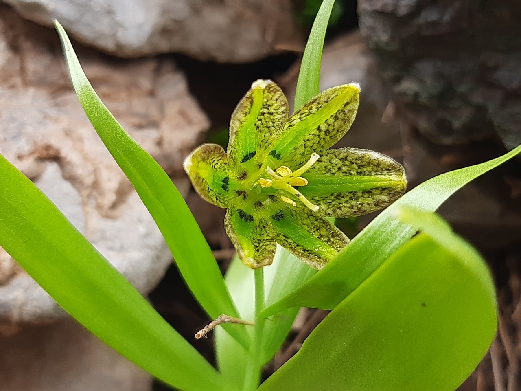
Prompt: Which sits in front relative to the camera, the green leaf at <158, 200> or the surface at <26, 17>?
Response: the green leaf at <158, 200>

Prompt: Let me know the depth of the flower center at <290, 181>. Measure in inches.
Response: 5.0 inches

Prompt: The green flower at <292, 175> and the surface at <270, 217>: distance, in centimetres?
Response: 1.2 centimetres

